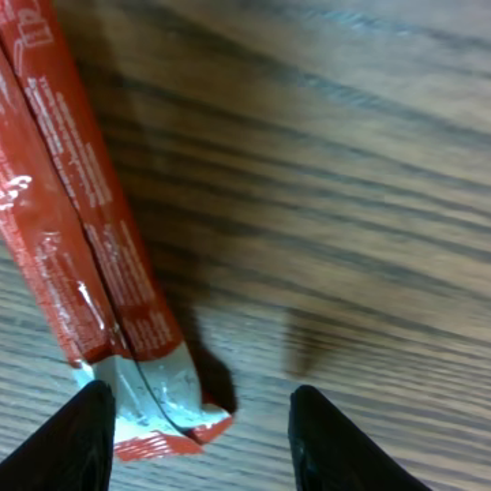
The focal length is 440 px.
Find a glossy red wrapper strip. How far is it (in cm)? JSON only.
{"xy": [48, 184], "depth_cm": 8.1}
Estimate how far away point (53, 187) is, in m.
0.081
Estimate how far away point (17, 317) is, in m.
0.102
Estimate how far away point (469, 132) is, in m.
0.084
